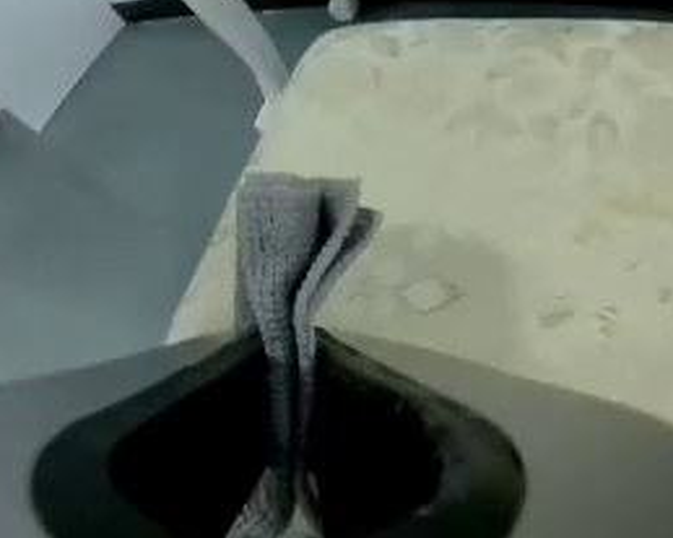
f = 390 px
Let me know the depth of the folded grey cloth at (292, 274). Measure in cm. 9.2 centimetres
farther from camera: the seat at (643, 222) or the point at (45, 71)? the point at (45, 71)
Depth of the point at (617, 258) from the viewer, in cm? 13.2 centimetres
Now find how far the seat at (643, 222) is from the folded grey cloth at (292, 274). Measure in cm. 13.1 centimetres
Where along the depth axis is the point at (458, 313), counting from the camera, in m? 0.146 metres
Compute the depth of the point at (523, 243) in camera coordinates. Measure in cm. 14.5 centimetres
